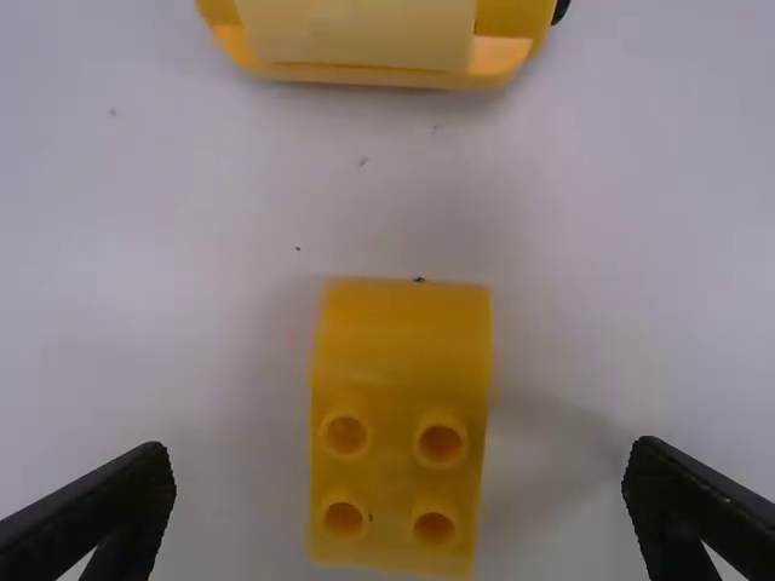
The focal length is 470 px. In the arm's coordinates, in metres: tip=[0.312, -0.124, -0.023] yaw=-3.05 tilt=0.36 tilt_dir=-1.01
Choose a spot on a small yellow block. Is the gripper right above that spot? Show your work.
Small yellow block: pixel (401, 400)
Where the gripper would land: (400, 466)
Offset right in the image: about 0.003 m
Offset up in the image: about 0.019 m
Image right, in the arm's axes = (cos(yaw), sin(yaw)) = (cos(-3.05), sin(-3.05)) = (-0.996, -0.091)
Image up, in the arm's axes = (-sin(yaw), cos(yaw)) = (0.091, -0.996)
Move = offset right * image right + offset up * image up = 0.003 * (-0.996, -0.091) + 0.019 * (0.091, -0.996) = (-0.001, -0.019) m
Goal = tip + move = (0.312, -0.124) + (-0.001, -0.019) = (0.311, -0.143) m
Length of the move = sqrt((-0.001)^2 + (-0.019)^2) = 0.019 m
Lined up (within 0.02 m)? 0.019 < 0.02, so yes
